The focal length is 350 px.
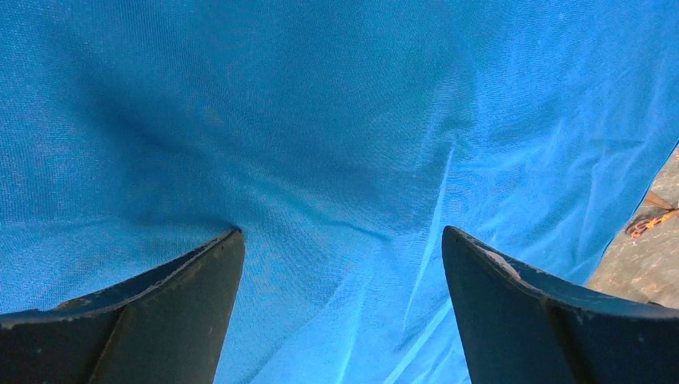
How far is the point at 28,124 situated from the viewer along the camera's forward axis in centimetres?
10.3

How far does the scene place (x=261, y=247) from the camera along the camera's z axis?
154 mm

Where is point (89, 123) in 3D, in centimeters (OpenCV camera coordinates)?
(-8.2, -2.2, 11.0)

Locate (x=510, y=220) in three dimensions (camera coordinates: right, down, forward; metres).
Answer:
(0.107, 0.018, 0.223)

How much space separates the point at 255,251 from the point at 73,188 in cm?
7.0

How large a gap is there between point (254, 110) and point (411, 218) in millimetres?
99

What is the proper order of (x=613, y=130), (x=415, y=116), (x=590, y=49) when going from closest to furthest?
1. (x=415, y=116)
2. (x=590, y=49)
3. (x=613, y=130)

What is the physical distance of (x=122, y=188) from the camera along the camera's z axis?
0.405 feet

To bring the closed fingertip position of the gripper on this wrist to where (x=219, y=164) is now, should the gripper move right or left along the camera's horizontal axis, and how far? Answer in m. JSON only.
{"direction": "left", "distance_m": 0.046}

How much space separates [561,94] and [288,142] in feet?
0.502

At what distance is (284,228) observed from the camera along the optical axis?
15.4 cm

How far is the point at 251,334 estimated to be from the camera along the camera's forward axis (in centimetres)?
17.8

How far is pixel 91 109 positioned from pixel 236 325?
11.6 centimetres

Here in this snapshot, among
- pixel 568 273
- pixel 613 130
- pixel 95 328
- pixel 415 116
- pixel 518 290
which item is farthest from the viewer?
pixel 568 273

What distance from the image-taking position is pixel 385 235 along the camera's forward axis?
0.182 meters

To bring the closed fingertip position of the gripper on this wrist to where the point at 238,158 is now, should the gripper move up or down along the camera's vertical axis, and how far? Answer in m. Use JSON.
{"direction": "up", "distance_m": 0.032}

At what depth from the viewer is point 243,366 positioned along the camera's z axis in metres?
0.189

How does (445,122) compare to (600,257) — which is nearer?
(445,122)

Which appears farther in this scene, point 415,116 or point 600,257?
point 600,257

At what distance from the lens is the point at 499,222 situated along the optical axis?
220mm

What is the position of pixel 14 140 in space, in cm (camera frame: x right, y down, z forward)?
(-10.0, -1.6, 10.4)

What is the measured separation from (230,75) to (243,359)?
14.8cm

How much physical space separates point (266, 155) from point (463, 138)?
0.317ft

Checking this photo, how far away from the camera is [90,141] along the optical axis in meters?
0.112

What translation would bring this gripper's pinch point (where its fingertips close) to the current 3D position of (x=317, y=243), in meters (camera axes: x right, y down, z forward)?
(-0.011, 0.006, 0.017)

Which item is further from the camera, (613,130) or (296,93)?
(613,130)

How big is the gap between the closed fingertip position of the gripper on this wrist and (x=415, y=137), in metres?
0.057
